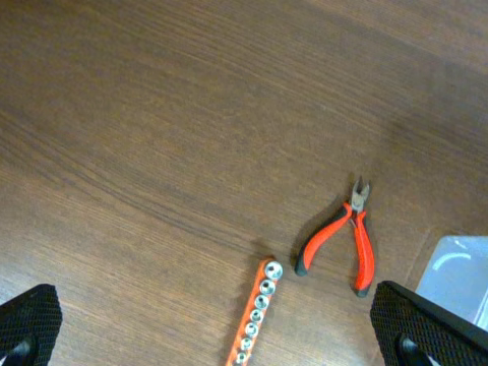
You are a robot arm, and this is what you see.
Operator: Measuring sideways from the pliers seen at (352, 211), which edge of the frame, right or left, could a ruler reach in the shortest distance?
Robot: Right.
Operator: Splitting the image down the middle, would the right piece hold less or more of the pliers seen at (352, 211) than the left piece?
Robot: More.
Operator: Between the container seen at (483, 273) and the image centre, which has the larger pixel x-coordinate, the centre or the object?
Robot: The object.
